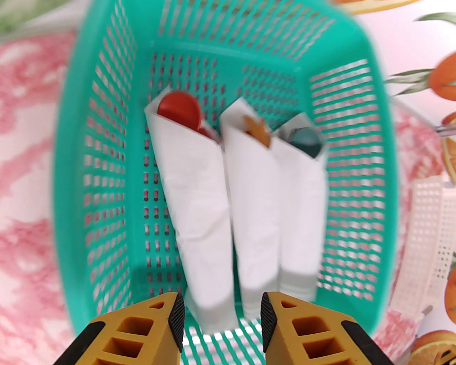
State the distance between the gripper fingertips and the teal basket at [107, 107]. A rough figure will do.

About 5 in straight-line.

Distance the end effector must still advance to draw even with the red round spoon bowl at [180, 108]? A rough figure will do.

Roughly 5 in.

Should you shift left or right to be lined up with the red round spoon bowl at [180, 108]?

Left, judging by the image.

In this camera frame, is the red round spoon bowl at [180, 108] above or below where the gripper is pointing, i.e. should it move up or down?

Shift up, then it points at the red round spoon bowl at [180, 108].

